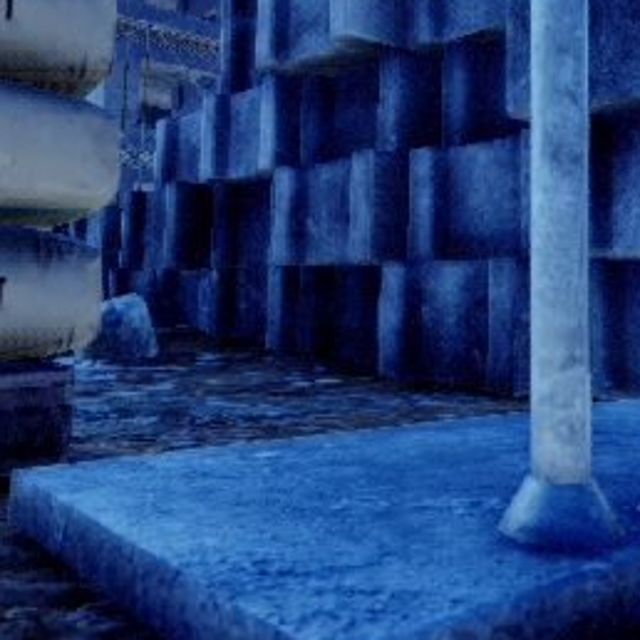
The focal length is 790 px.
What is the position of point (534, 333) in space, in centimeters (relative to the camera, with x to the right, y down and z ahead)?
(20, 1, 71)

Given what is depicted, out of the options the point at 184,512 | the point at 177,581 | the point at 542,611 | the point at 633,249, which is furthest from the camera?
the point at 633,249

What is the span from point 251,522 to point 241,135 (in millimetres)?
2822

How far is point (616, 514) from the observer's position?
30.3 inches

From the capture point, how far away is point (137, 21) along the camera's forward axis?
23.1 metres

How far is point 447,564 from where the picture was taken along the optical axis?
63cm

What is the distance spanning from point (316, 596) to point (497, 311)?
1739mm

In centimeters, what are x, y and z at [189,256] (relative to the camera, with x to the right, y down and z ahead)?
(-57, -31, 362)

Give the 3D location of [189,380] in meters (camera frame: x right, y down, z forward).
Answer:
(-0.36, 0.15, 2.34)

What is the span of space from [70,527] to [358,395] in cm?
134

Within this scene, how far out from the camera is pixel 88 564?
77 centimetres

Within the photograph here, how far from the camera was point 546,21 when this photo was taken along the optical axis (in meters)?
0.69

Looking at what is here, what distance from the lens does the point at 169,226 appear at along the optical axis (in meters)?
3.61

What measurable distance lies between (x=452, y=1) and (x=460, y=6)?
4cm

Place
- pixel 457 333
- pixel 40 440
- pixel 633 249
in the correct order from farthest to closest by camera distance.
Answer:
pixel 457 333 > pixel 633 249 > pixel 40 440

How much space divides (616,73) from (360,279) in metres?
1.30

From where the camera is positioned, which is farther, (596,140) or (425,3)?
(425,3)

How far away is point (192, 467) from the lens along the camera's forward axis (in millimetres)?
979

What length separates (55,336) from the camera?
1.22 metres

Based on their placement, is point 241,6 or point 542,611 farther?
point 241,6

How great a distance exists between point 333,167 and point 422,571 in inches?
93.9

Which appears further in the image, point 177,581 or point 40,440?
point 40,440

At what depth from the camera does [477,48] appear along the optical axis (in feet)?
8.38
